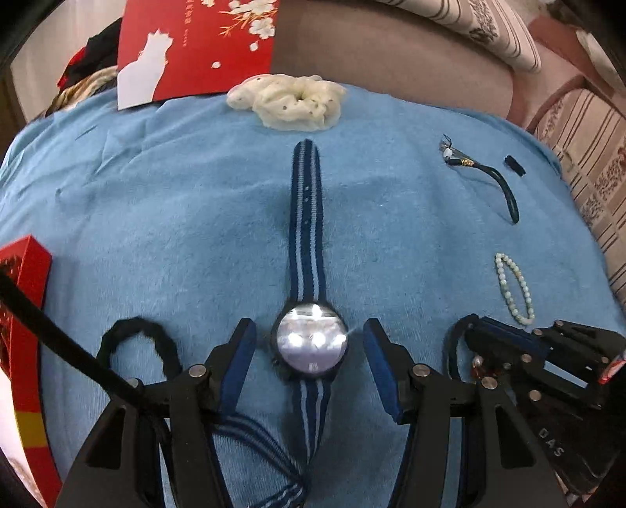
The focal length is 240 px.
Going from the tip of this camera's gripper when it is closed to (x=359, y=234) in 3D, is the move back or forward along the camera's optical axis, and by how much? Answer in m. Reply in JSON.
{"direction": "forward", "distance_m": 0.020}

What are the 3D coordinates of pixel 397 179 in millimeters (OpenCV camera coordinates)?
(70, -67, 178)

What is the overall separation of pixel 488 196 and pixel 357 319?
21.3 cm

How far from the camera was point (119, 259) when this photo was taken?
0.120 meters

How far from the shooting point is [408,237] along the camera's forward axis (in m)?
0.154

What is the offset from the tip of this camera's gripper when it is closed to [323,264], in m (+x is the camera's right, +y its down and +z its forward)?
(0.007, -0.034, 0.008)

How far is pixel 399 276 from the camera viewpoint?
140mm

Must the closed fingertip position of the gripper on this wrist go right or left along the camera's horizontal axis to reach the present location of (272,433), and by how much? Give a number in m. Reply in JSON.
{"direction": "left", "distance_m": 0.018}

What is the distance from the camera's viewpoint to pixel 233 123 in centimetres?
19.8

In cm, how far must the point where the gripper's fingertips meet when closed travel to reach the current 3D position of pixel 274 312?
2.3

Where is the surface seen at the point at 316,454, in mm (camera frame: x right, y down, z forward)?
(2, 93, 90)

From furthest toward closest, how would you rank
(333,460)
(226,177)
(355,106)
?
(355,106) → (226,177) → (333,460)

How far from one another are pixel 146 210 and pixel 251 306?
10.6cm

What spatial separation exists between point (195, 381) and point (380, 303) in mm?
102

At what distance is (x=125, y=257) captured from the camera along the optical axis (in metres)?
0.121

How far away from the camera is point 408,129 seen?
240 millimetres

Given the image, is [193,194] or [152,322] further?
[193,194]

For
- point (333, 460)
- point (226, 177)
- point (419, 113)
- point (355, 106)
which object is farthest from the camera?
point (419, 113)

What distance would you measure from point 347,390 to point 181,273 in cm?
10.9

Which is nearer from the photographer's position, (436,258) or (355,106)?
(436,258)

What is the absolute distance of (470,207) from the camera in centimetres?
18.7

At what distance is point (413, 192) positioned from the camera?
0.174 m

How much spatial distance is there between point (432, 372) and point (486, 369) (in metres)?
0.081

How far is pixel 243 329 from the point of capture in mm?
101

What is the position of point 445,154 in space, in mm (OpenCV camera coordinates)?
(151, -122, 221)

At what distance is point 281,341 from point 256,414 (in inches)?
1.56

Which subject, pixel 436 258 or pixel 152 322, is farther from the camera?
pixel 436 258
